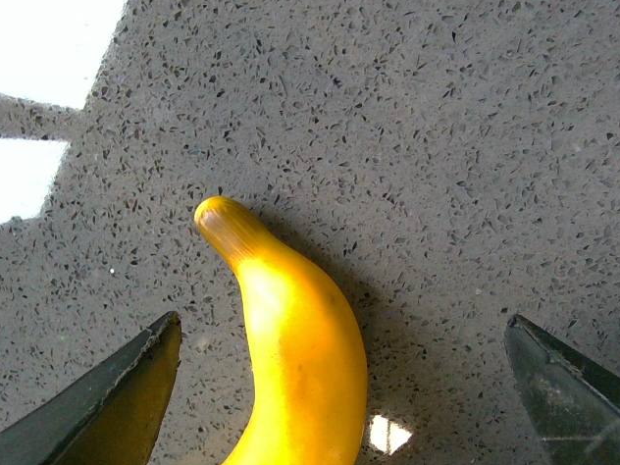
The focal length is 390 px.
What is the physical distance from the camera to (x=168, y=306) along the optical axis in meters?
0.16

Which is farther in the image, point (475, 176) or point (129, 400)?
point (475, 176)

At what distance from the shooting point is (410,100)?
134 millimetres

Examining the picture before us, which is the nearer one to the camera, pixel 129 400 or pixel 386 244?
pixel 129 400

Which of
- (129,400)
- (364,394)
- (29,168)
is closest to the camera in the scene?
(129,400)

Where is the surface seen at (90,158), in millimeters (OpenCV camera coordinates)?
(-84, -28, 150)

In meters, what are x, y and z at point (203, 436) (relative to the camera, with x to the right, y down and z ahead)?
(-0.046, 0.088, 0.167)

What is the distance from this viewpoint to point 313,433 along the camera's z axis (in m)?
0.12

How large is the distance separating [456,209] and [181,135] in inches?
4.07

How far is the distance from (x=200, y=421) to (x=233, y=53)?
5.84 inches

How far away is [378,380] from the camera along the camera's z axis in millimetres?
154

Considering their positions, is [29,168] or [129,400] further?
[29,168]

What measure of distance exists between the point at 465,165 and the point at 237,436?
14.3 centimetres

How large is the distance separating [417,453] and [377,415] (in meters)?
0.02

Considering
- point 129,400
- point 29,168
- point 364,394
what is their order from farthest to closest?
point 29,168 > point 364,394 > point 129,400

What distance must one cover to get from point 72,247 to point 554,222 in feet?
0.60

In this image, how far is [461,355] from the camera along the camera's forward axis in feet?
0.49

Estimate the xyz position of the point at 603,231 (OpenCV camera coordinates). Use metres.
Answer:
(0.103, -0.001, 0.135)

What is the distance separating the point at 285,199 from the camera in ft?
0.47

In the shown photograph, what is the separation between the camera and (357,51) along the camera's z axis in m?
0.13

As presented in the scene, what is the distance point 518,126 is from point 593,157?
2.8 centimetres

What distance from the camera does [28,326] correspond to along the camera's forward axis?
0.543 ft

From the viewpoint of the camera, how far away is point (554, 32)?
0.13 metres
